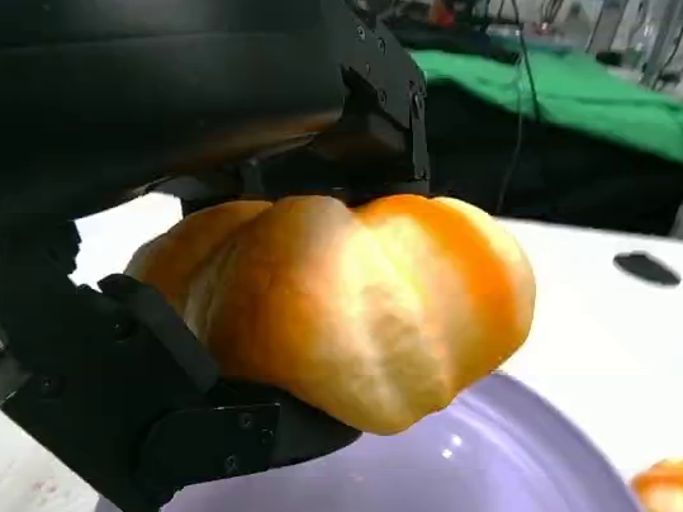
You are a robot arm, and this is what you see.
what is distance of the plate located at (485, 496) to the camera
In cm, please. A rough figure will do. 21
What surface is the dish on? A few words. A white tabletop
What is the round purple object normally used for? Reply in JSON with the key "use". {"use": "holding or serving food"}
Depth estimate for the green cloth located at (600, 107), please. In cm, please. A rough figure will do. 70
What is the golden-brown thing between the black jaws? It looks like a bread roll or croissant.
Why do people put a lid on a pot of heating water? A lid traps heat and steam, so the water boils sooner.
